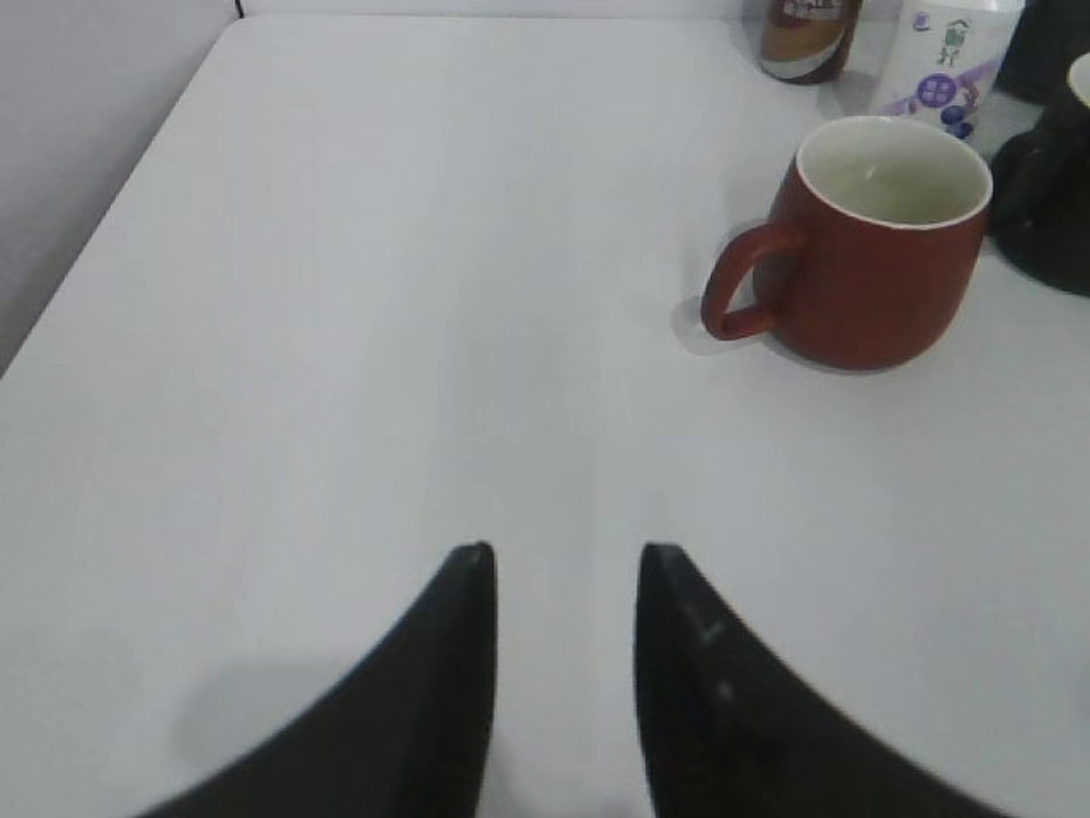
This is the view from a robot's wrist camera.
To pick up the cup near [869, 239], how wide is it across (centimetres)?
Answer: 8 cm
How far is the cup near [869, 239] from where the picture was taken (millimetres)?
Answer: 326 mm
